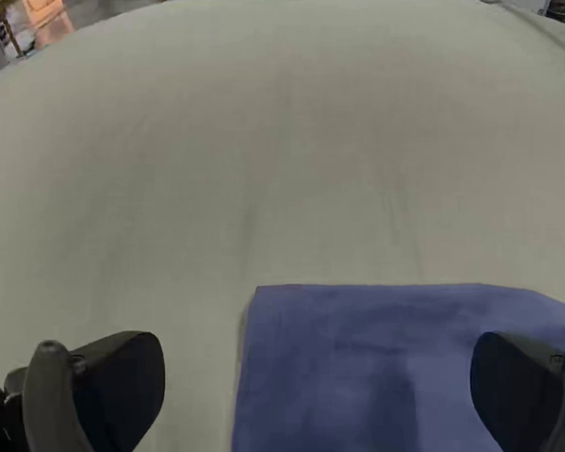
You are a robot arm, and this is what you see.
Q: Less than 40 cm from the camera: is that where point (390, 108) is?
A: yes
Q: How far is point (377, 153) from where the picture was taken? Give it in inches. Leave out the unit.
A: 7.1
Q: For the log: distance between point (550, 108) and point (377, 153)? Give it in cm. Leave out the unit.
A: 23.3
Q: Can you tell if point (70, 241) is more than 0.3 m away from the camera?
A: no
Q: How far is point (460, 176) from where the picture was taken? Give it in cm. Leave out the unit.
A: 16.4
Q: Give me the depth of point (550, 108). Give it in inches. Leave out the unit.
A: 7.8
